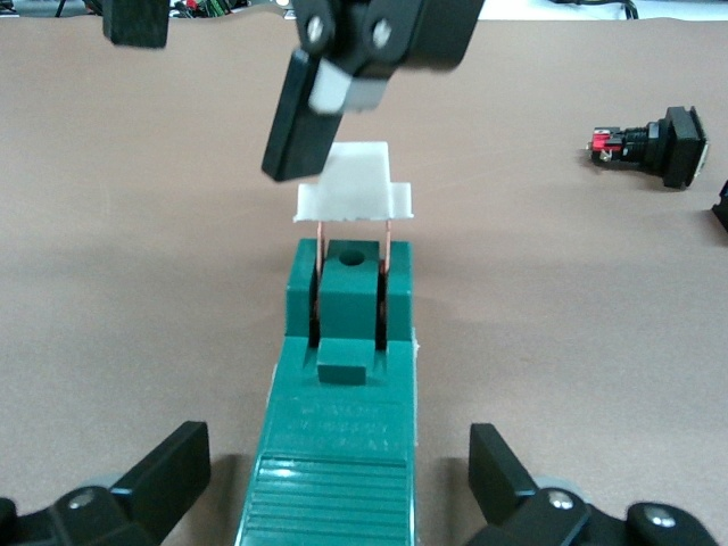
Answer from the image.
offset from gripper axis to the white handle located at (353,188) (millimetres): right: 5, then up: 95
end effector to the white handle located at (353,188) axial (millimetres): 9
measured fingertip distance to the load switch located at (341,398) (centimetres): 5
